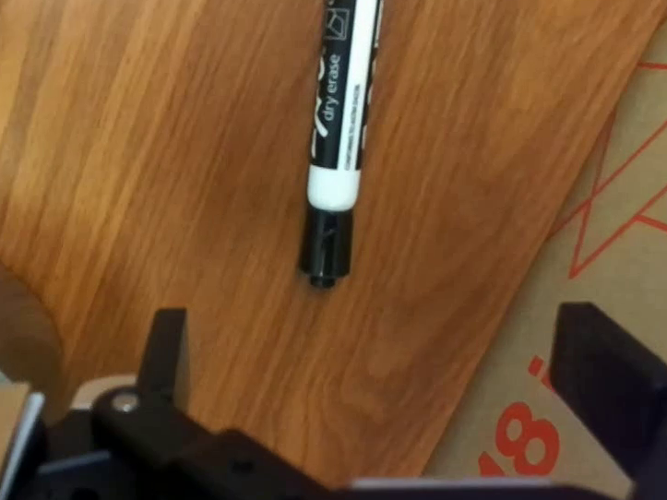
**Question:** Tell me how much more distant the marker near x=343, y=68 is than pixel x=488, y=494.
**Answer:** roughly 11.3 cm

**Question:** Find the distance between the marker near x=343, y=68 and pixel x=488, y=494.
**Answer:** roughly 14.6 cm

**Question:** please estimate depth for pixel x=40, y=5
**Answer:** roughly 19.6 cm

**Question:** From where this photo was taken, how far away is pixel x=436, y=67?
**Answer:** roughly 23.3 cm

**Question:** Give the depth of pixel x=541, y=474 relative to the camera.
**Answer:** roughly 24.1 cm

